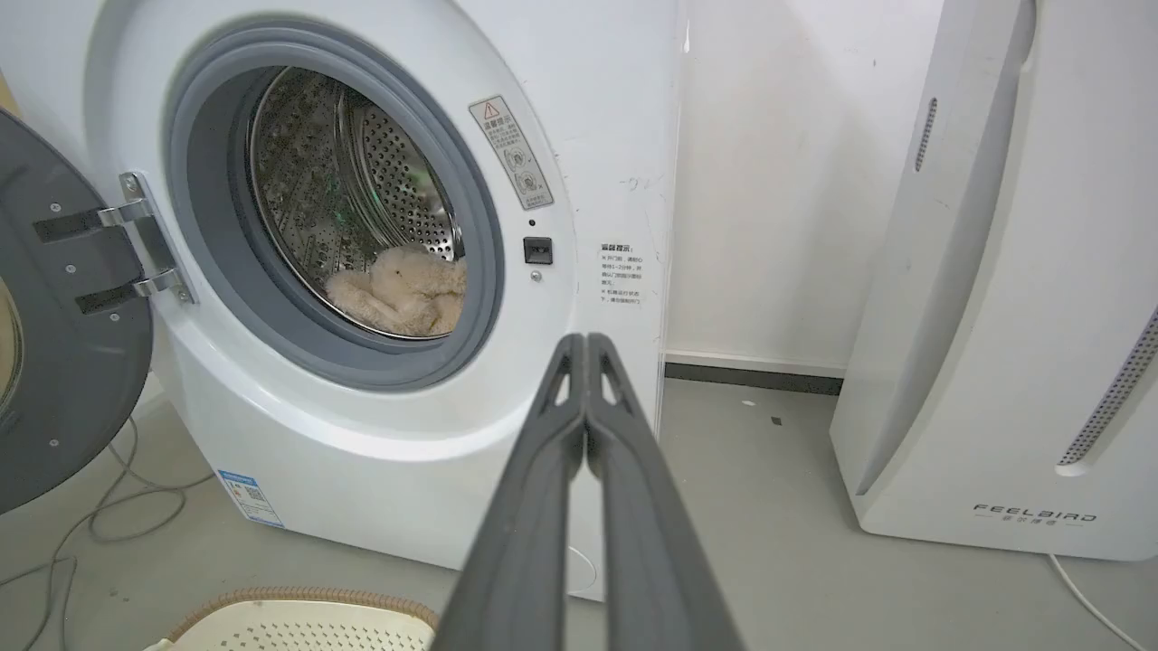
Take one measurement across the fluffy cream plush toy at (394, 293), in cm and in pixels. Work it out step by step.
True span ≈ 11.8 cm
Edges: (387, 331), (403, 247)
Span in pixels = √((403 - 387)² + (331 - 247)²) = 86 px
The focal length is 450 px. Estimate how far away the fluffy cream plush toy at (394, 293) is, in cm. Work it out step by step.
Distance = focal length · true span / span in pixels = 450 · 11.8 / 86 = 61.7 cm
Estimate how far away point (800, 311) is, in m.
0.858
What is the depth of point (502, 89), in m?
0.304
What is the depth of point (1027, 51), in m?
0.352
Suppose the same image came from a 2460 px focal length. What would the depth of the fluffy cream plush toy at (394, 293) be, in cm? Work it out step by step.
Distance = focal length · true span / span in pixels = 2460 · 11.8 / 86 = 337.5 cm
